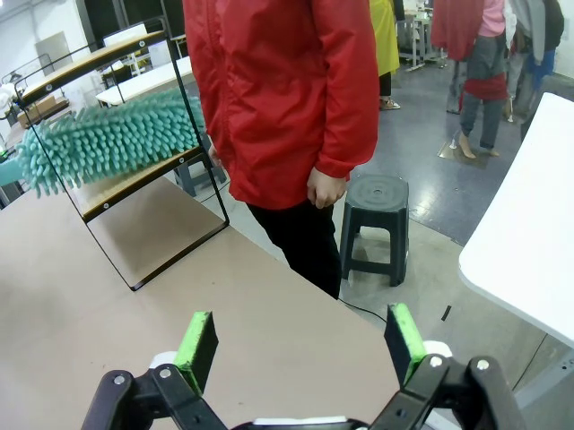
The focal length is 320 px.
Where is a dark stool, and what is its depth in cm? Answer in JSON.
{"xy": [377, 193], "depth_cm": 131.9}
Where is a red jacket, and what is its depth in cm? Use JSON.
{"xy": [279, 99], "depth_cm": 56.9}
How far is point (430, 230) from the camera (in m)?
1.61
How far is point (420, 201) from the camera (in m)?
1.88
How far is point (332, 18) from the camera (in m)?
0.44
